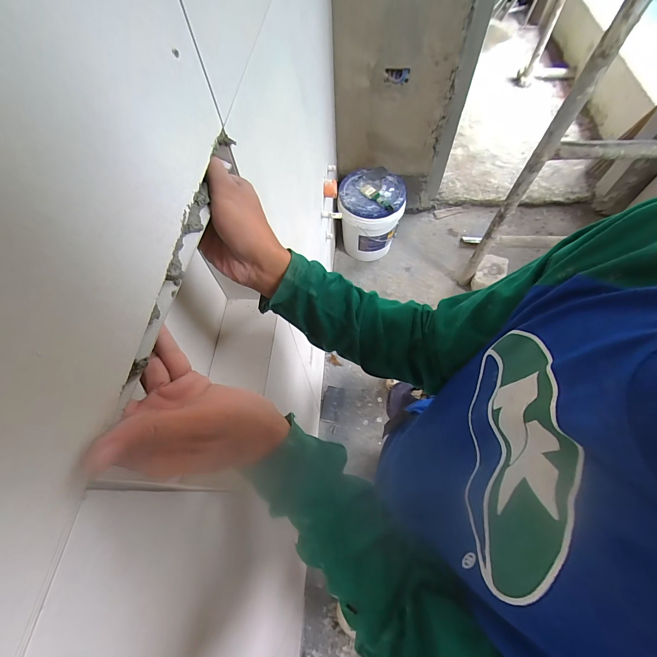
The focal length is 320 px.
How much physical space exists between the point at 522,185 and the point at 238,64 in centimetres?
102.7

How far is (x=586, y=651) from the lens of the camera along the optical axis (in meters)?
0.136

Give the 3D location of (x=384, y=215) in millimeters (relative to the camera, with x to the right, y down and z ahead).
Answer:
(253, -511, 1452)

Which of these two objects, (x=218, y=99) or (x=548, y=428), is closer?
(x=548, y=428)

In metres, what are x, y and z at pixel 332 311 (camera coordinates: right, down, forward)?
(0.004, -0.018, 0.335)

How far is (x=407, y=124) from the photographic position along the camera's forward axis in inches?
58.62

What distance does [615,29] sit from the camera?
28.30 inches

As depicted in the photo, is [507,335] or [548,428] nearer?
[548,428]

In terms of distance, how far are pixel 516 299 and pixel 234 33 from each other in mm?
1103

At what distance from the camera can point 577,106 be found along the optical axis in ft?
2.825

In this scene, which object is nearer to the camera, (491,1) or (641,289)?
(641,289)

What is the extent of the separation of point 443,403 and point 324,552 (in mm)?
195

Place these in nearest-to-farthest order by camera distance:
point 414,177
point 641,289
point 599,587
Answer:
1. point 599,587
2. point 641,289
3. point 414,177

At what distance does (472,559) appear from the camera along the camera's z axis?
0.218 meters

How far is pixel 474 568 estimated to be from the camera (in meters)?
0.211

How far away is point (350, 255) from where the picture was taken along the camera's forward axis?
174.2 centimetres

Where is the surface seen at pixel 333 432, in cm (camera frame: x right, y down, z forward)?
(2.0, 43.1, 133.7)

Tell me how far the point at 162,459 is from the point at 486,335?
11.14 inches

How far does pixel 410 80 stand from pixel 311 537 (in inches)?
65.98

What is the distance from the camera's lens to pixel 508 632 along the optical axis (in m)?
0.168

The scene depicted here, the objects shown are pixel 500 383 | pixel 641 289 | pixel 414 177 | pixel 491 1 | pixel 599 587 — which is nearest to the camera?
pixel 599 587

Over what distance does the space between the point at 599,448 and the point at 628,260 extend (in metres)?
0.131

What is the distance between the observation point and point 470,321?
32.1cm
